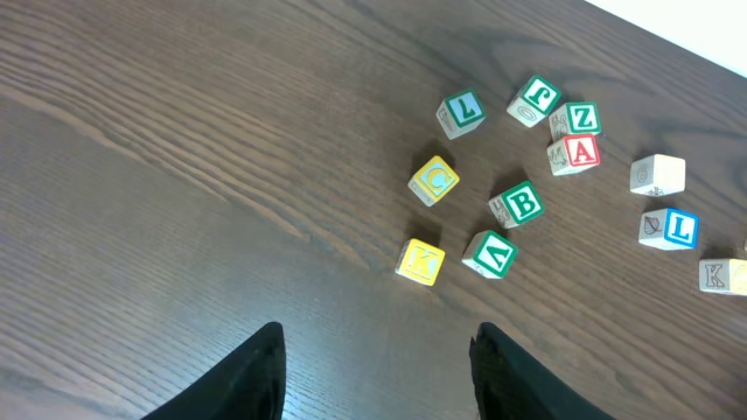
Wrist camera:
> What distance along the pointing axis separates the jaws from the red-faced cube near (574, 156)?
approx. 9.9 inches
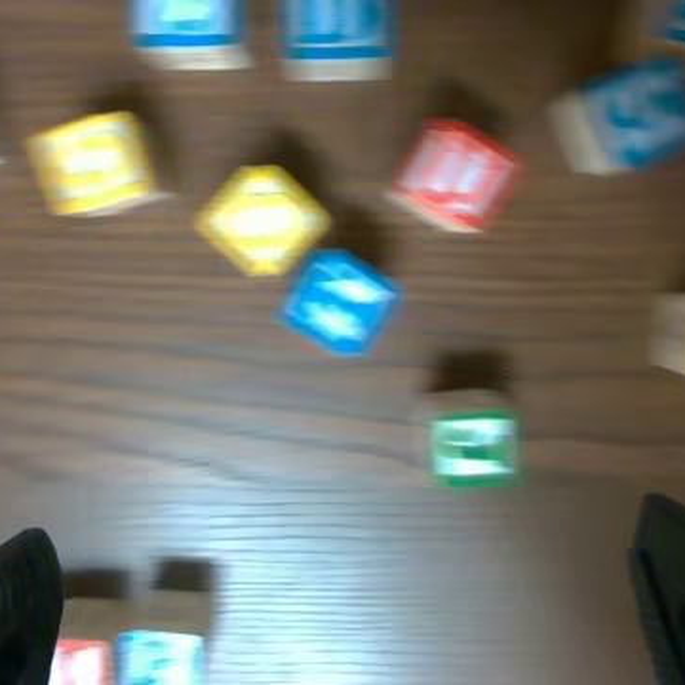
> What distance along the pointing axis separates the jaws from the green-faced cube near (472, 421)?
approx. 5.0 inches
